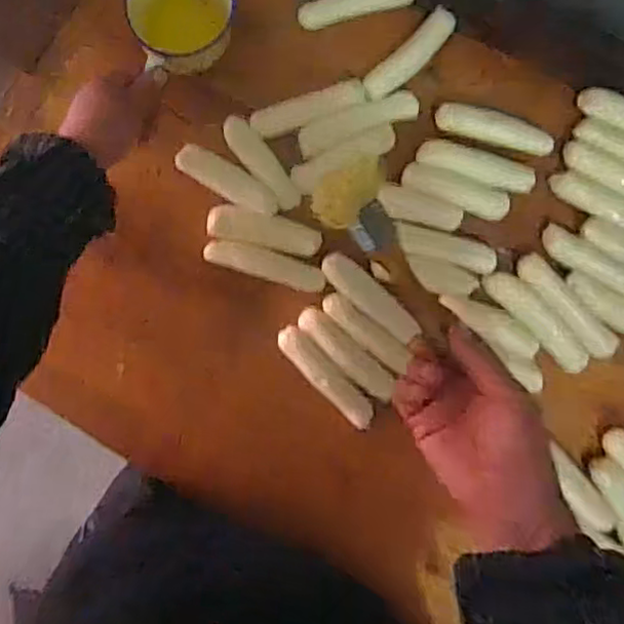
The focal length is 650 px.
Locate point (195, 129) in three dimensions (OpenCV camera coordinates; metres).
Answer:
(-0.115, -0.179, 0.611)

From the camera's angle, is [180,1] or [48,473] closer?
[180,1]

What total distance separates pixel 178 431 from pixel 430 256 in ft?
0.953

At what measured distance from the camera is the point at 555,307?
662 mm

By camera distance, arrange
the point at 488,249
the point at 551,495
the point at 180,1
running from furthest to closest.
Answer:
the point at 488,249 > the point at 180,1 > the point at 551,495

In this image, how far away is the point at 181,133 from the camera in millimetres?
608

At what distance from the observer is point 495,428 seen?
1.621 ft

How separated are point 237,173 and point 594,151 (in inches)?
13.07

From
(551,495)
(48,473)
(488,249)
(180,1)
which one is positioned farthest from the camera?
(48,473)

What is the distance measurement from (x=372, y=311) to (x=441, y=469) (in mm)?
161

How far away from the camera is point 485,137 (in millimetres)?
630

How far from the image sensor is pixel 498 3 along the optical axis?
0.603 metres

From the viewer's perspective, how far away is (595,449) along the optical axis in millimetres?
691

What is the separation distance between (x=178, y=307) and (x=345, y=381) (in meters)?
0.170

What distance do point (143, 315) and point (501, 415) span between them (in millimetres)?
322

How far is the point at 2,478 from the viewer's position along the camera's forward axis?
51.63 inches

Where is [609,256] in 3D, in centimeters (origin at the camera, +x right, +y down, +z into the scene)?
(26.6, -6.1, 66.1)

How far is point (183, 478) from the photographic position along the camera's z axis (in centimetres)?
64.6

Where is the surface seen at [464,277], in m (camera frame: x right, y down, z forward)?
(0.136, -0.039, 0.648)

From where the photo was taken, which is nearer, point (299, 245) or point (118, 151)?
point (118, 151)

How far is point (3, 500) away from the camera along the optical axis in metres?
1.318

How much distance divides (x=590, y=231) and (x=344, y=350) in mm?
254

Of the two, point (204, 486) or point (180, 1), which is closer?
point (180, 1)
